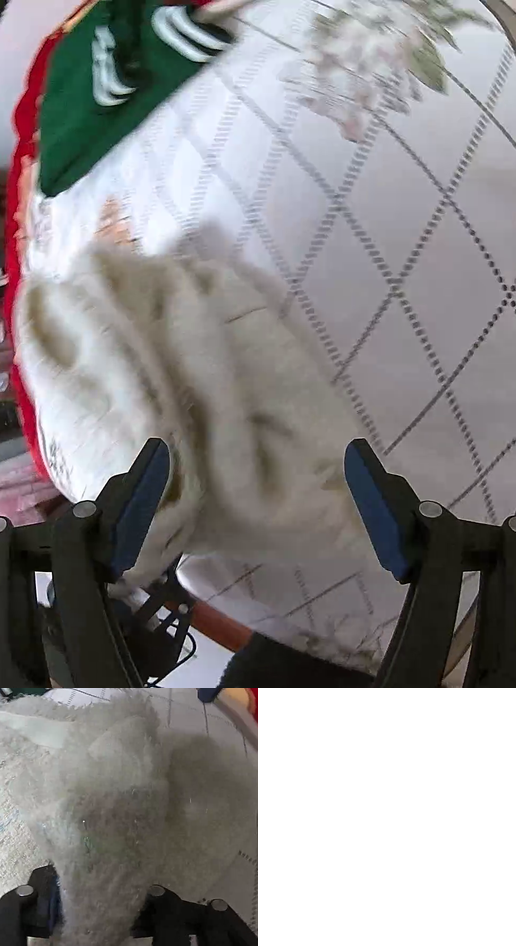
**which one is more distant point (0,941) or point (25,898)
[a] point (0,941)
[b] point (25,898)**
[b]

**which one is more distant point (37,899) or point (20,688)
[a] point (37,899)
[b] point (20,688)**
[b]

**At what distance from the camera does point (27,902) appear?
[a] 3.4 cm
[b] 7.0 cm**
[b]

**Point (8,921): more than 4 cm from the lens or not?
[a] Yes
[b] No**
[a]

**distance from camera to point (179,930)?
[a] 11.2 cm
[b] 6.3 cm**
[b]

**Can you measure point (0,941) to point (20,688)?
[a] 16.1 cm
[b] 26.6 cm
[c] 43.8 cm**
[c]

